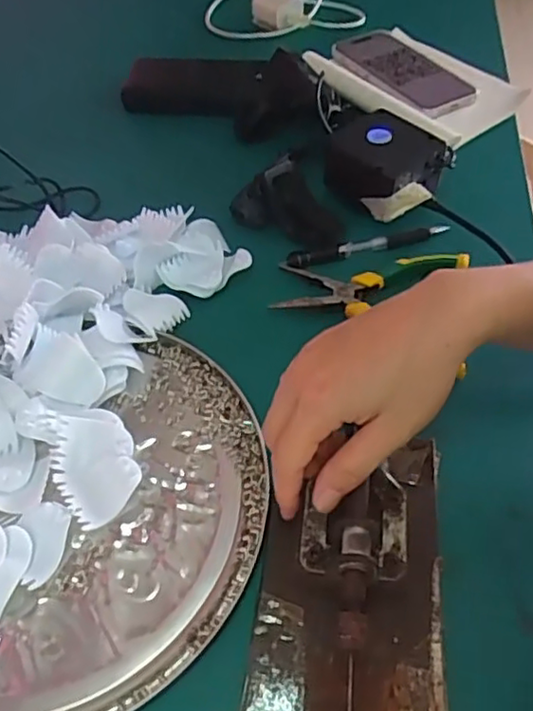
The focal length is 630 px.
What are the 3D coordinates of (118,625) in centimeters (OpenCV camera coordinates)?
(-7.9, 14.3, 33.9)

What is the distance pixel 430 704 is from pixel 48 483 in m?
0.240

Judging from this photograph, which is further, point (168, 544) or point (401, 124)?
point (401, 124)

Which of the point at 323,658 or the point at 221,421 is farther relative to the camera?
the point at 221,421

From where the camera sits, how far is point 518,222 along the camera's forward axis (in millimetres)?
608

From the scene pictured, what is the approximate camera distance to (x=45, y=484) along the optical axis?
0.382 metres

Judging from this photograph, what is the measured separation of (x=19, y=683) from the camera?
324 mm

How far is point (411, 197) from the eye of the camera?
505 mm

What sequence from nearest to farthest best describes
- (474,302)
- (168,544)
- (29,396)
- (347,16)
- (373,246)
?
(474,302), (168,544), (29,396), (373,246), (347,16)

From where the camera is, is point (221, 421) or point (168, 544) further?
point (221, 421)

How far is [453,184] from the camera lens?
59.2 cm

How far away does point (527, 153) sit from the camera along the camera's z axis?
1510mm

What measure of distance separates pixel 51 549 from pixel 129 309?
18.0 cm

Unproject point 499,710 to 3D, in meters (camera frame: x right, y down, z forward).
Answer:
(0.116, 0.177, 0.315)

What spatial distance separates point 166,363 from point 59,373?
7.4 cm

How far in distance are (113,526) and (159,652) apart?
0.248 feet

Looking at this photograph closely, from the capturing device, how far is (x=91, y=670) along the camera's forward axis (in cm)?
32.7

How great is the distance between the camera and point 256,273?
0.491 m

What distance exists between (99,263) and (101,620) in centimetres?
25.1

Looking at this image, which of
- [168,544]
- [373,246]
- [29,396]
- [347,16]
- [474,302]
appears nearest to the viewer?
[474,302]

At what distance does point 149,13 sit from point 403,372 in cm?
94.4

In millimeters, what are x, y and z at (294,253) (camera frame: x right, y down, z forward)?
(23, -83, 514)

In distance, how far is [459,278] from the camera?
0.330 metres
